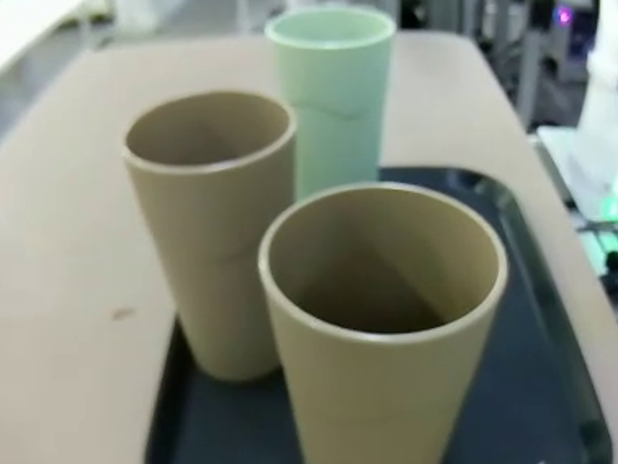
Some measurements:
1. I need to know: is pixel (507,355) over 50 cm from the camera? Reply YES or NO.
NO
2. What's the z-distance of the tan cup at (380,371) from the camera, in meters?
Close to 0.185 m.
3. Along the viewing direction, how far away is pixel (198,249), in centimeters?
About 28.0 cm from the camera.
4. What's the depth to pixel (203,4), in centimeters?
It's about 400.6 cm away.
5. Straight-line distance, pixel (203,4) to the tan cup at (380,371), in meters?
It's about 4.245 m.
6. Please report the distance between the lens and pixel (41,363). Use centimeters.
About 37.7 cm.
